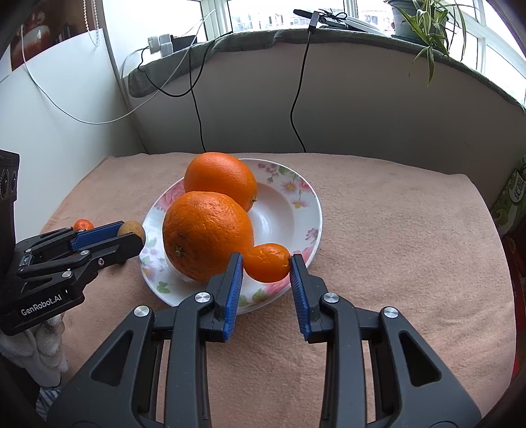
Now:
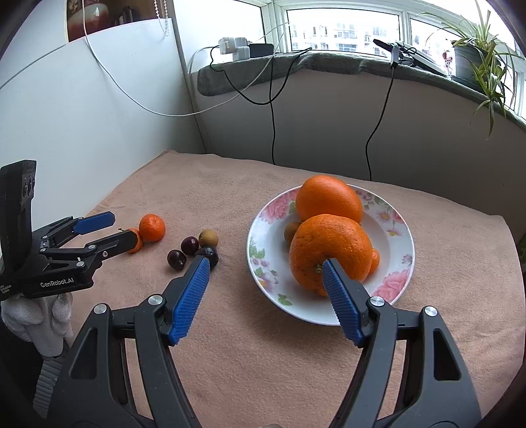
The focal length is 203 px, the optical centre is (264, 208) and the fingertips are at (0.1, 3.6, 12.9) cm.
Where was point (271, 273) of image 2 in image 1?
[158, 260]
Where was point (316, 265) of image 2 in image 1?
[175, 248]
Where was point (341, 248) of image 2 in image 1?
[193, 225]
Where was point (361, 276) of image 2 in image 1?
[226, 256]
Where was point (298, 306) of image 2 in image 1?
[176, 293]
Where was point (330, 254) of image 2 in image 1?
[183, 233]
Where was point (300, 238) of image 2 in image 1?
[164, 221]
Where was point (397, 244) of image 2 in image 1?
[302, 217]
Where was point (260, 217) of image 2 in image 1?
[156, 206]
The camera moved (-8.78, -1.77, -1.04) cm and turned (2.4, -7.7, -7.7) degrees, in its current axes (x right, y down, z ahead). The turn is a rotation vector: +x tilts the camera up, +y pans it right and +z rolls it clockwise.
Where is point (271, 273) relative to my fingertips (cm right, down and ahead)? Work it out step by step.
Same point in image 1: (158, 260)
Lens distortion: too large to triangulate
Estimated depth ≈ 18.7 cm
Right of the camera ≈ 0.7 cm
Down from the camera ≈ 6.2 cm
Offset = (right, down, depth) - fingertips = (0.7, 6.2, 18.7) - (0.1, 3.6, 12.9) = (0.6, 2.6, 5.8) cm
Between the fingers? no
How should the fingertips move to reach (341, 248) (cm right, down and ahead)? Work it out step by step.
Same point in image 1: (193, 225)
Lens distortion: small
Without the rotation = (193, 225) rotated by (-2.4, 7.7, 7.7) degrees = (220, 225)
Parallax in x = 220 - 341 = -121 px
Pixels from centre = 220 - 264 = -44 px
Depth = (focal length · move right - pixels from centre · move ahead) / parallax = (203 · (-8.78) - (-44) · (-1.04)) / (-121) = (-1782.34 - 45.76) / (-121) = -1828.1 / (-121) = 15.1 cm
Right of the camera ≈ 6.1 cm
Down from the camera ≈ 3.2 cm
Offset = (right, down, depth) - fingertips = (6.1, 3.2, 15.1) - (0.1, 3.6, 12.9) = (6.0, -0.4, 2.2) cm
Between the fingers? no
